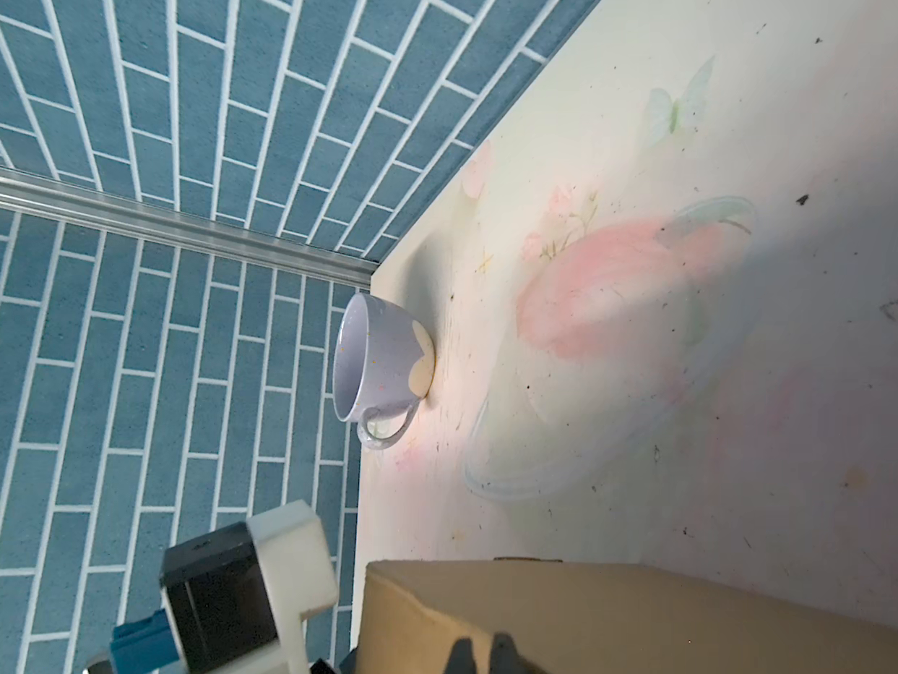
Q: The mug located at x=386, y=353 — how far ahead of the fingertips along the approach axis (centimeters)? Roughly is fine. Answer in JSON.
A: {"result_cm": 35}
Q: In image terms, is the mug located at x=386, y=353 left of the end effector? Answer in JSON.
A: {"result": true}
